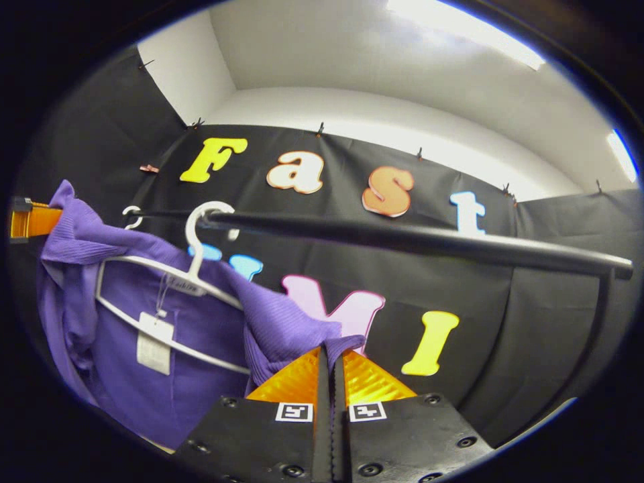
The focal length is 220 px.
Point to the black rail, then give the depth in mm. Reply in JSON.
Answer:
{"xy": [433, 238], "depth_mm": 116}

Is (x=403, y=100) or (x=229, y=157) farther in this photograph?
(x=403, y=100)

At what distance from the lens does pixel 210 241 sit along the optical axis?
0.718 meters

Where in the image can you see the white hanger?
[194, 267]

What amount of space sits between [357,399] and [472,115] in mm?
2351

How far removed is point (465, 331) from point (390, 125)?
151.5 cm

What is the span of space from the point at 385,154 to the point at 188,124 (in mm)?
1164

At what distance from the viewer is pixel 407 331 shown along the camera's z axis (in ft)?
1.993

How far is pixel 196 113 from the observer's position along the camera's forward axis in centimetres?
130.0

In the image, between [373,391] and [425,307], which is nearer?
[373,391]

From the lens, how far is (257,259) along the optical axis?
2.285 ft

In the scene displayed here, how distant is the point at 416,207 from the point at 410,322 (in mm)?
484

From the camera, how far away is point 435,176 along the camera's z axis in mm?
838

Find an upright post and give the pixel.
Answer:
(598,322)

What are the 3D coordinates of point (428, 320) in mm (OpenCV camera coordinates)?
(363, 303, 619)

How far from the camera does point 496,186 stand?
2.780 feet

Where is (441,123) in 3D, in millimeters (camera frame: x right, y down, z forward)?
(994, -1136, 1338)

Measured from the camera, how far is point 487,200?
80.5 cm

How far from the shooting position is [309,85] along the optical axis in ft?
5.203

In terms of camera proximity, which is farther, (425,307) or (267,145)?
(267,145)
